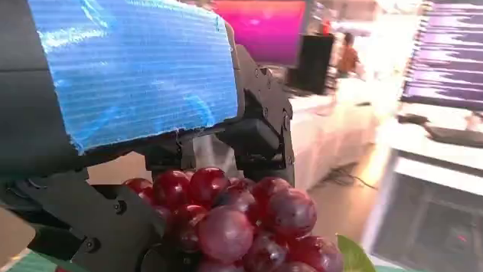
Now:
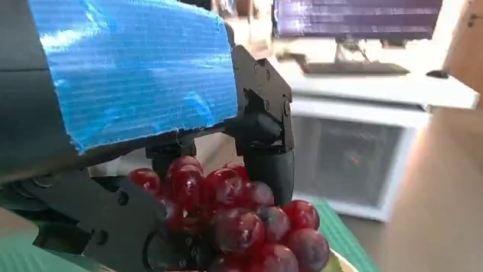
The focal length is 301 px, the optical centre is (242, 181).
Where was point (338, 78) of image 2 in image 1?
[468, 149]
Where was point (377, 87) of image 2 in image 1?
out of view
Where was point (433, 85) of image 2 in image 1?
out of view
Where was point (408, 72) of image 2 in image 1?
out of view
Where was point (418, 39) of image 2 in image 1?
out of view
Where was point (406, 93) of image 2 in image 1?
out of view
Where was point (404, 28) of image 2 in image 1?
out of view
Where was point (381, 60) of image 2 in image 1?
out of view
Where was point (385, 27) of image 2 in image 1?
out of view
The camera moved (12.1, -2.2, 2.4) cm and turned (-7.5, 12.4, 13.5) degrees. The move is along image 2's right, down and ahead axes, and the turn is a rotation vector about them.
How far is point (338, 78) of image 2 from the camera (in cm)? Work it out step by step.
In image 1: (468, 149)
Lens distortion: small
Without the rotation = (468, 149) rotated by (7.5, -12.4, -13.5) degrees = (369, 74)
Parallax in x = 369 - 338 = 31 px
Pixels from centre = 369 - 242 = 127 px
Depth = (focal length * move right - pixels from centre * move ahead) / parallax = (301 * 12.1 - 127 * 2.4) / 31 = (3642.1 - 304.8) / 31 = 3337.3 / 31 = 107.7 cm
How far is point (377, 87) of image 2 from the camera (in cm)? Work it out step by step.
In image 1: out of view, so can't triangulate
Depth by eye ≈ 98.0 cm
